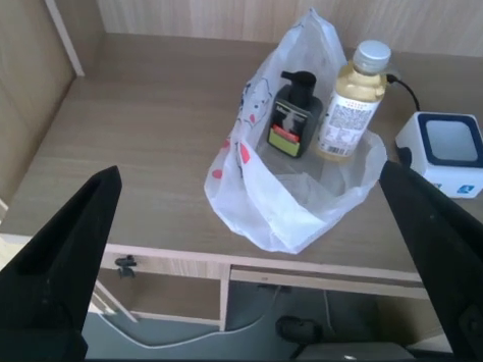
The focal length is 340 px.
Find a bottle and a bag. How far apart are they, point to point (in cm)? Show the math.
Bottle: pixel (359, 91), depth ≈ 41.7 cm
Bag: pixel (280, 197), depth ≈ 38.4 cm
Offset across the image ≈ 16.6 cm
Depth offset = 41.7 − 38.4 = 3.3 cm
Straight-line distance = √(offset across the image² + depth offset²) = √(16.6² + 3.3²) = 16.9 cm
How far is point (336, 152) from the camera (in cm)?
50.9
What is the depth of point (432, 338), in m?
0.812
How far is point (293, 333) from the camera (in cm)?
103.3
